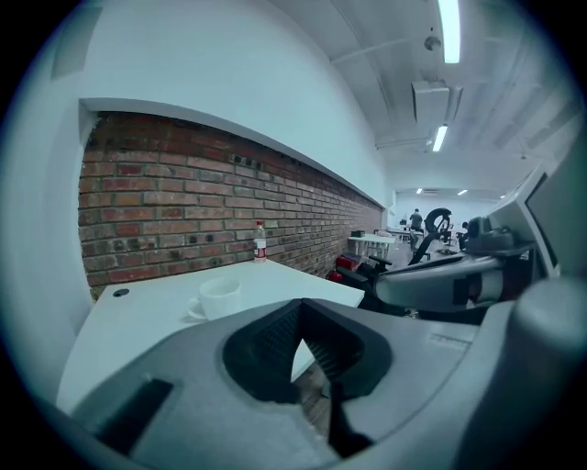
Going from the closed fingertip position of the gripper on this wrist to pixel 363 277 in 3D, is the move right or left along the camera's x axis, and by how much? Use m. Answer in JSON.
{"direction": "right", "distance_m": 0.439}

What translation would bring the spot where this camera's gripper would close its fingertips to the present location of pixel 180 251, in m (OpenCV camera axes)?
(-0.510, 0.020, 0.391)

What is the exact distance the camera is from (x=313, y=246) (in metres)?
1.220

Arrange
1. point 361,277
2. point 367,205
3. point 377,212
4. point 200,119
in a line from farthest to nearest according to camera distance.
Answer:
point 377,212
point 367,205
point 361,277
point 200,119

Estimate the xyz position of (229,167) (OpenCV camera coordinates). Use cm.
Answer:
(-33.9, -34.5, 63.8)

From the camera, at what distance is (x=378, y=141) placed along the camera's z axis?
2635 millimetres

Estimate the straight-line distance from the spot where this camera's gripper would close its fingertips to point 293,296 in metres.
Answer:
0.345

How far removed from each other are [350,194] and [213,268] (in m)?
1.828

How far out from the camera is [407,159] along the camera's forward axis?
9.858 feet

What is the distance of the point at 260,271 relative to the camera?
0.622 meters

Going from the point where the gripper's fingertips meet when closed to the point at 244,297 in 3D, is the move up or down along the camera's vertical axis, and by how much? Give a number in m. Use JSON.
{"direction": "down", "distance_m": 0.148}

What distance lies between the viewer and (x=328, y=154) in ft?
3.504

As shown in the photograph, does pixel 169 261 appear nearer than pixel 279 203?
Yes

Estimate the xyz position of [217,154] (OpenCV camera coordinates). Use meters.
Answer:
(-0.385, -0.396, 0.582)

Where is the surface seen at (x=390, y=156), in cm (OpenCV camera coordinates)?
(267.5, -219.5, 316.6)

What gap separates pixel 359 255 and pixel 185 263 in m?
1.776

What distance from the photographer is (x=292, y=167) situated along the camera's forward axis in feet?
3.164

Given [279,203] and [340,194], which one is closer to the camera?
[279,203]

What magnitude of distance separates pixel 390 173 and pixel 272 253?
14.717 feet

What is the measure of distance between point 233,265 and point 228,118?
2.271ft

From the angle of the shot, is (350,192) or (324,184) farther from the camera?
(350,192)

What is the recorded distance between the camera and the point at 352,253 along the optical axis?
1689 millimetres

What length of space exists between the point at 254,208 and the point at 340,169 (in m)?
0.959

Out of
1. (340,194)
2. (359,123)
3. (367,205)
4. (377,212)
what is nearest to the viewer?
(340,194)

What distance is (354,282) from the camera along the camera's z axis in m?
0.827

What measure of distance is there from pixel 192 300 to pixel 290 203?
83.2 cm

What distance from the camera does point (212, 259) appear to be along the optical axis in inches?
24.08
